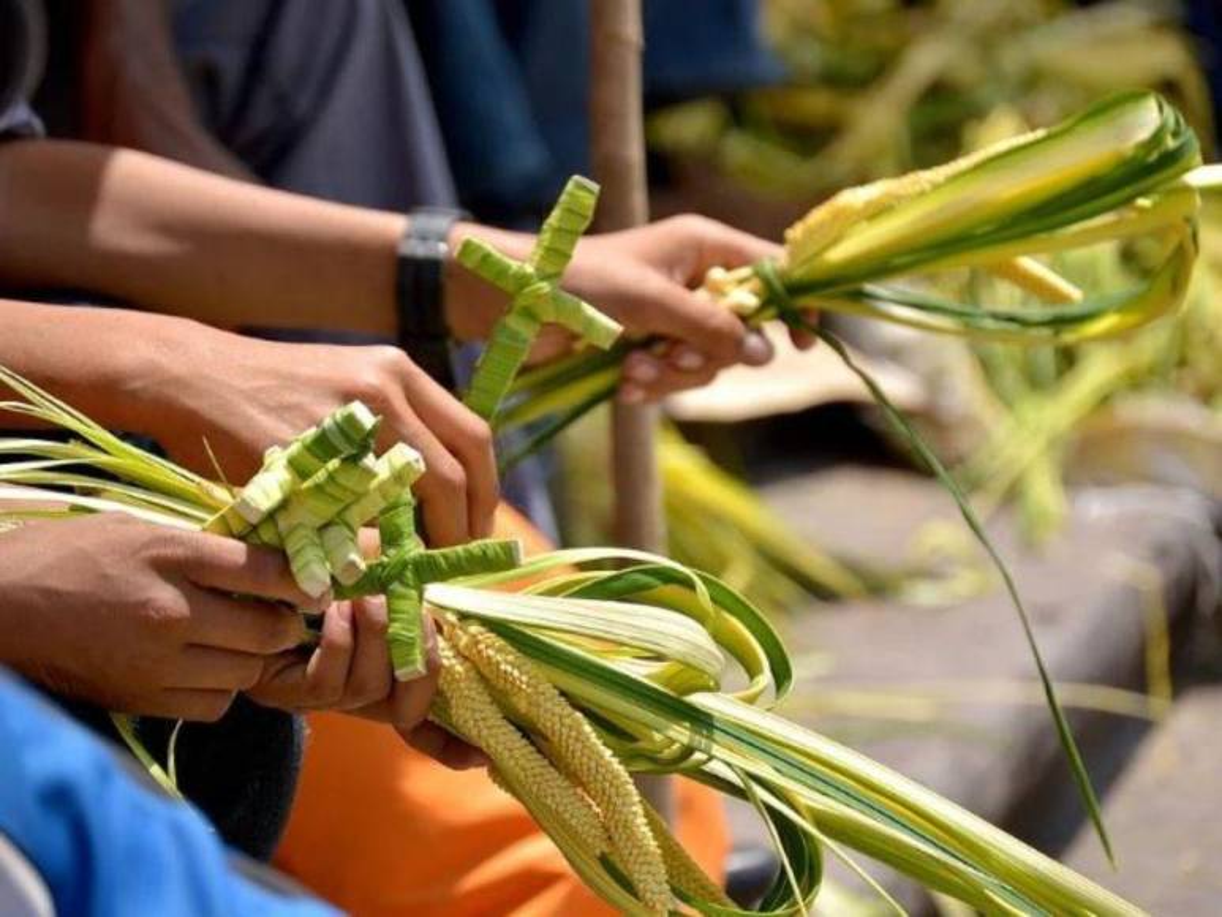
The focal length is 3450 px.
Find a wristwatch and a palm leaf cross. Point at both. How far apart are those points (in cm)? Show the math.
Wristwatch: pixel (426, 290), depth ≈ 122.1 cm
Palm leaf cross: pixel (533, 296), depth ≈ 108.6 cm
Gap across the image ≈ 4.2 cm
Depth gap = 122.1 - 108.6 = 13.5 cm
Straight-line distance = √(gap across the image² + depth gap²) = √(4.2² + 13.5²) = 14.1 cm
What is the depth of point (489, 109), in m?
1.639
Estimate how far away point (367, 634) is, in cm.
99.2
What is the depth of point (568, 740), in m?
1.020
